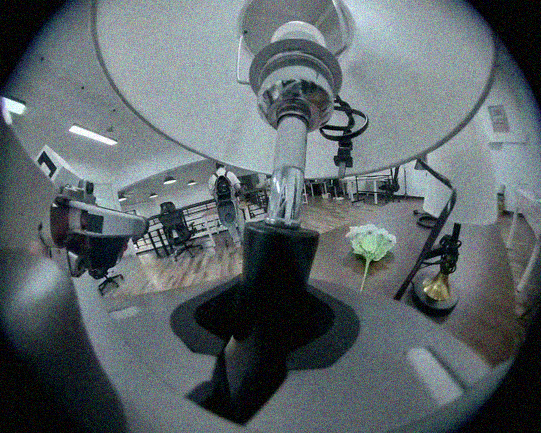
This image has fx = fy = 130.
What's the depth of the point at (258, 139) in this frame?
138 millimeters
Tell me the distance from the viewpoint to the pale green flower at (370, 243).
353 millimeters
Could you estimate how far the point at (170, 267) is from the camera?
1963 millimeters
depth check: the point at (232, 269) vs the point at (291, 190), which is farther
the point at (232, 269)
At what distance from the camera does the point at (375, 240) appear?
353 millimeters
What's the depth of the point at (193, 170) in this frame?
4397 millimeters
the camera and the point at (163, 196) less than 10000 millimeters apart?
yes
